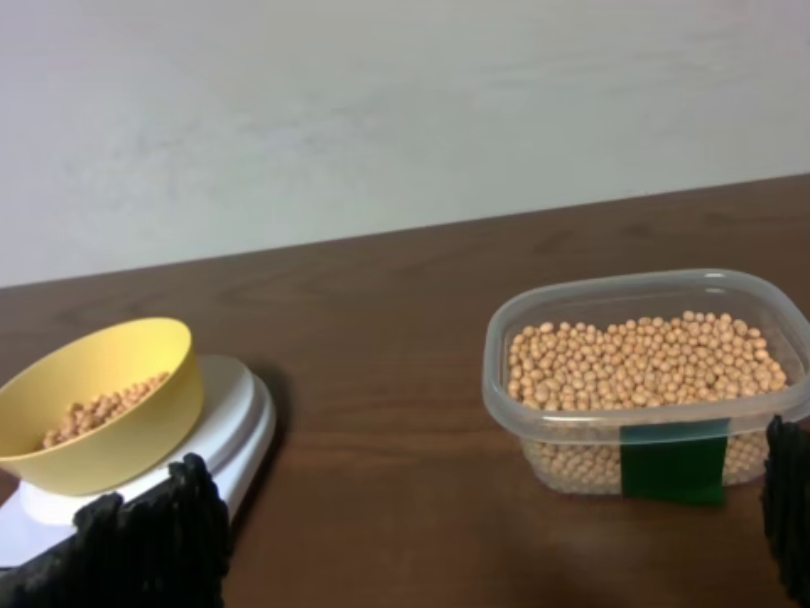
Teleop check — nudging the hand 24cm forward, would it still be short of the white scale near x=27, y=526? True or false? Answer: False.
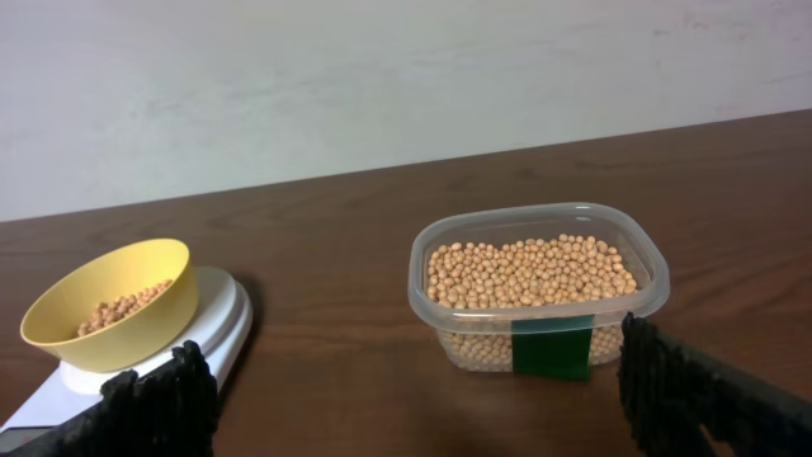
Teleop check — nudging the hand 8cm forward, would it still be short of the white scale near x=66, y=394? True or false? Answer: True.
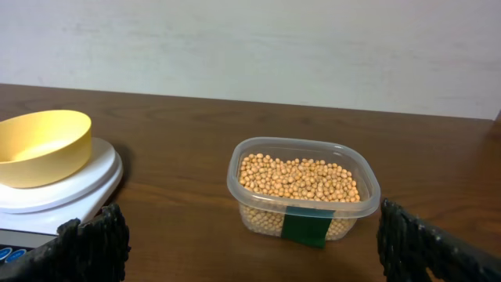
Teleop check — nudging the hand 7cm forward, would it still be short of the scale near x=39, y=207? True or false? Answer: True.
